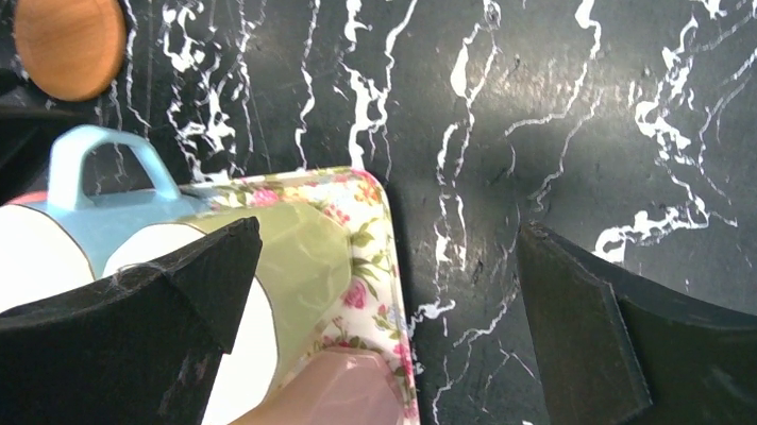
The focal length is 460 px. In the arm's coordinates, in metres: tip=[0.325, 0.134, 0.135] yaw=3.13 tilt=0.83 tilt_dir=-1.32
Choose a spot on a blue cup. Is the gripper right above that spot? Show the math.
Blue cup: pixel (101, 218)
Spot straight below the gripper: (449, 189)
Offset right in the picture: about -0.145 m
Offset up in the picture: about -0.007 m
Picture right, in the arm's axes = (cos(yaw), sin(yaw)) = (cos(3.13), sin(3.13)) = (-1.000, 0.012)
Picture up, in the arm's axes = (-sin(yaw), cos(yaw)) = (-0.012, -1.000)
Move = offset right * picture right + offset up * picture up = -0.145 * (-1.000, 0.012) + (-0.007) * (-0.012, -1.000) = (0.145, 0.005) m
Goal = tip + move = (0.325, 0.134) + (0.145, 0.005) = (0.470, 0.139) m
Length of the move = sqrt(0.145^2 + 0.005^2) = 0.145 m
Lined up (within 0.02 m)? 0.145 >= 0.02, so no
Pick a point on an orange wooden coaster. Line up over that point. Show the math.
Orange wooden coaster: pixel (70, 23)
Spot straight below the gripper: (449, 189)
Offset right in the picture: about -0.258 m
Offset up in the picture: about 0.109 m
Picture right, in the arm's axes = (cos(yaw), sin(yaw)) = (cos(3.13), sin(3.13)) = (-1.000, 0.012)
Picture up, in the arm's axes = (-sin(yaw), cos(yaw)) = (-0.012, -1.000)
Move = offset right * picture right + offset up * picture up = -0.258 * (-1.000, 0.012) + 0.109 * (-0.012, -1.000) = (0.257, -0.112) m
Goal = tip + move = (0.325, 0.134) + (0.257, -0.112) = (0.582, 0.022) m
Length of the move = sqrt(0.257^2 + (-0.112)^2) = 0.280 m
Lined up already (within 0.02 m)? 0.280 >= 0.02, so no
